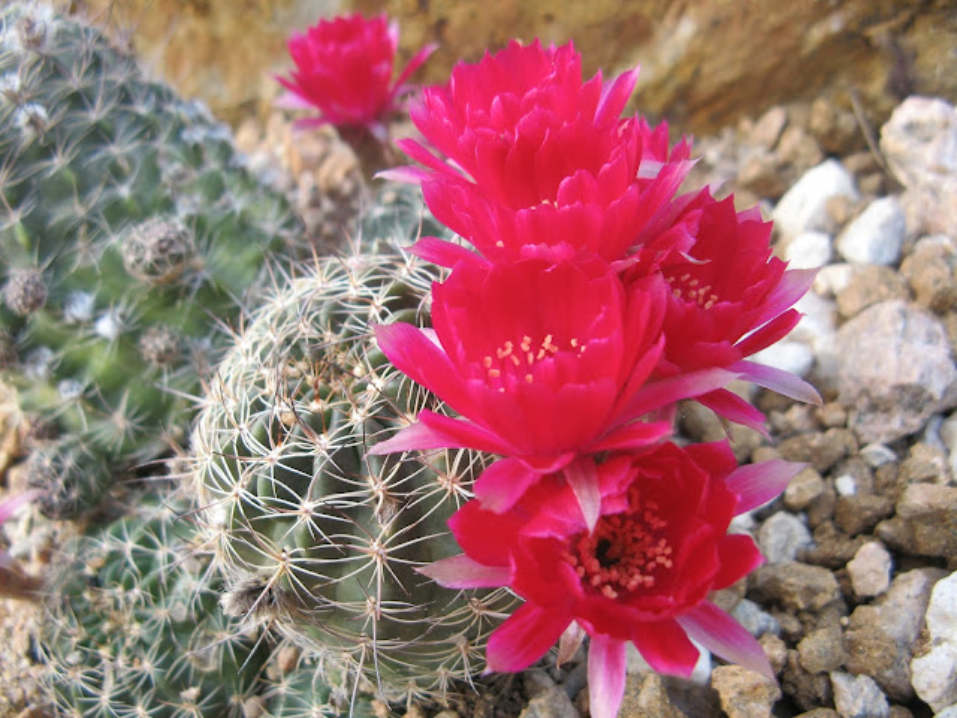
> Measure the globular cactus at (335,492) to the flower center at (622,551), straight line. Give it in cm. Roughly is fine. Reply in plain English.
Roughly 4 cm.
> Camera distance of the flower center at (622,551), in cm? Roughly is fine. Reply in plain English.
It's 16 cm away.
> is the globular cactus at (335,492) behind the surface at (24,41) depth-wise
no
